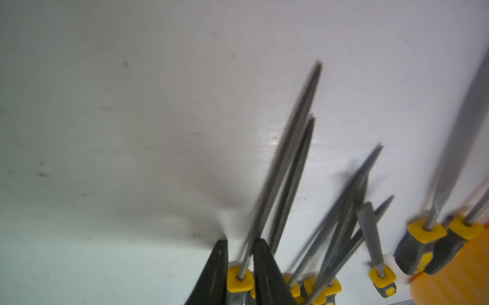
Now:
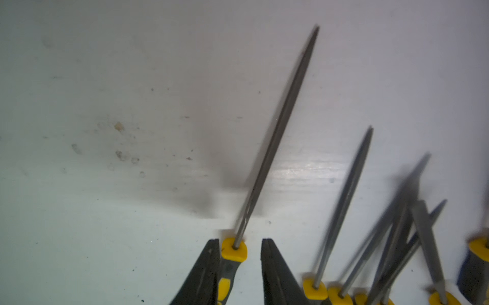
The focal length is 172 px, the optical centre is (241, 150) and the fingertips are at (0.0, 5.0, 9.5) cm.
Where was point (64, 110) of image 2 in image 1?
out of view
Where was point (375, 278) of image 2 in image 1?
[322, 265]
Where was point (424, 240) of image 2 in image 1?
[367, 237]
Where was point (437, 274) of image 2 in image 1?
[378, 259]
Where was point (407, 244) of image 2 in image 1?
[352, 240]
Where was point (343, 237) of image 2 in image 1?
[287, 237]
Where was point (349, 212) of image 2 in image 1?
[291, 214]
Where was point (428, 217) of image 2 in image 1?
[373, 215]
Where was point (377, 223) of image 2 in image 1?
[323, 219]
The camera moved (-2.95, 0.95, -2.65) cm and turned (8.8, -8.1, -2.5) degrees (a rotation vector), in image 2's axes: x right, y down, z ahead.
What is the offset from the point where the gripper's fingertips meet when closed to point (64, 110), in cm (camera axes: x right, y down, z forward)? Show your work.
Match in image 1: out of view, so can't triangulate
Depth by eye ≈ 7.8 cm
Right of the camera = (x - centre x) · depth / focal length = (64 - 241) · 7.8 / 172 = -8.0 cm
Down from the camera = (y - centre y) · depth / focal length = (110 - 150) · 7.8 / 172 = -1.8 cm
From the fingertips = (right, down, depth) - fingertips = (-8.0, -1.8, 7.8) - (0.0, 5.0, 9.5) = (-8.0, -6.8, -1.7) cm
Between the fingers? no
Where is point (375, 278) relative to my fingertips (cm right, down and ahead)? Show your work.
Match in image 1: (322, 265)
Lens distortion: small
With the camera's turn undone = (322, 265) rotated by (-8.8, 8.1, 2.5) degrees = (361, 326)
Parallax in y = 326 - 278 = 48 px
Pixels from centre = 326 - 150 = 176 px
Depth = (focal length · move down - pixels from centre · move ahead) / parallax = (172 · 0.95 - 176 · (-2.65)) / 48 = (163.4 - (-466.4)) / 48 = 629.8 / 48 = 13.1 cm
Right of the camera ≈ 10.3 cm
Down from the camera ≈ 9.2 cm
From the fingertips = (right, down, depth) - fingertips = (10.3, 9.2, 13.1) - (0.0, 5.0, 9.5) = (10.3, 4.2, 3.6) cm
Between the fingers? no
